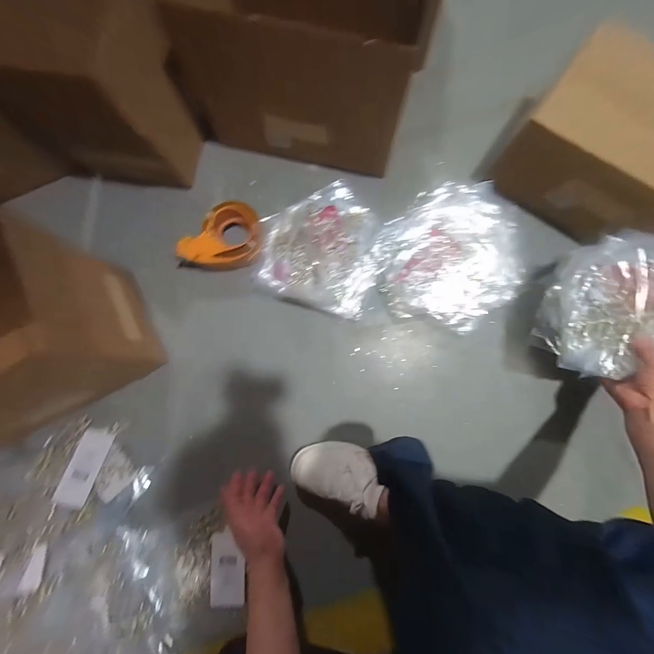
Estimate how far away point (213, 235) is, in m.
0.55
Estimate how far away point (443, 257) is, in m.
0.56
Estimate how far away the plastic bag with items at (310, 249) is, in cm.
59.2
